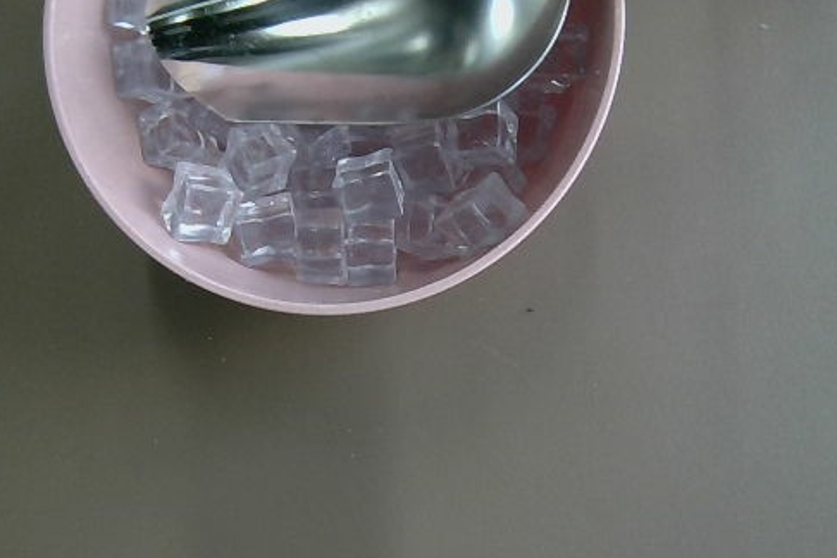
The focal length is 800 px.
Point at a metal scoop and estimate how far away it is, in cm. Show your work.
Pixel: (295, 38)
Edges: (152, 38), (553, 38)
Span in the image = 553 - 152 = 401 px
True span ≈ 14.2 cm
Distance = focal length * true span / span in the image = 800 * 14.2 / 401 = 28.3 cm
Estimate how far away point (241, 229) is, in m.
0.313
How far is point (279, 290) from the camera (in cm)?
29.5
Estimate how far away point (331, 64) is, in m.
0.275
